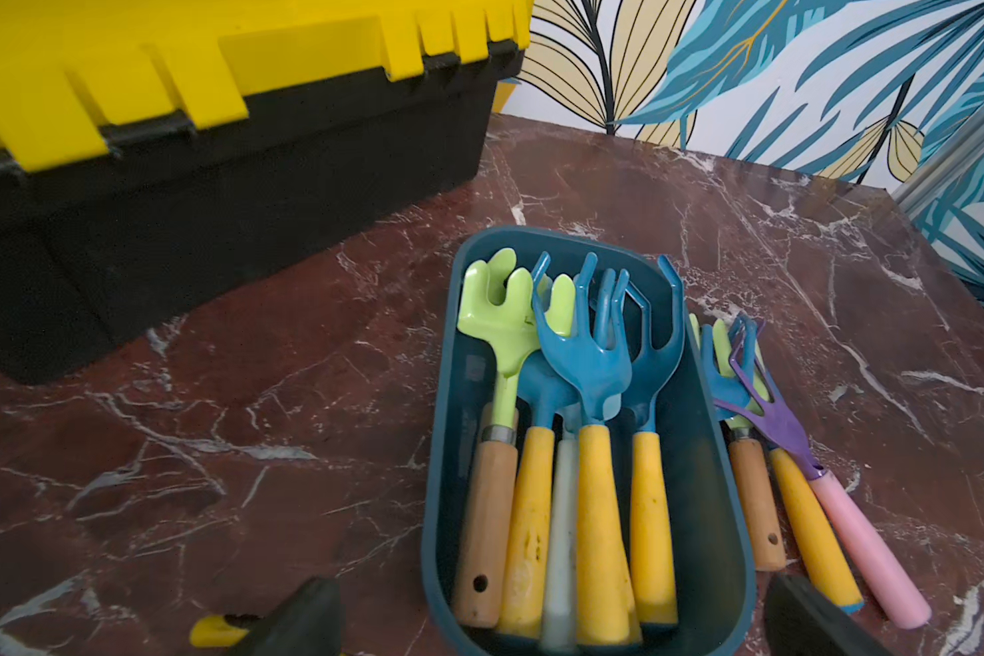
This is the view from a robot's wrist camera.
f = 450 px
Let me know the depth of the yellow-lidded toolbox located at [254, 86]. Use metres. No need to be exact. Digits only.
0.20
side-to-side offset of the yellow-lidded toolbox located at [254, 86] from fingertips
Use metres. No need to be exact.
0.13 left
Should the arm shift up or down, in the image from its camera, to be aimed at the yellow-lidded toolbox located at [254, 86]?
up
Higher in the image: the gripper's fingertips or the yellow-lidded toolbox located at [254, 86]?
the yellow-lidded toolbox located at [254, 86]
